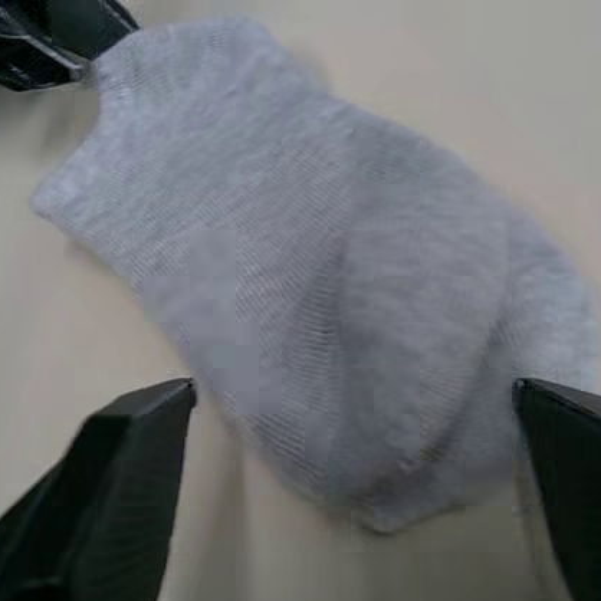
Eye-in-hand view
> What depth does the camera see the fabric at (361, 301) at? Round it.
11 cm
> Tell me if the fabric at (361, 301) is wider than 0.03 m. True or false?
true
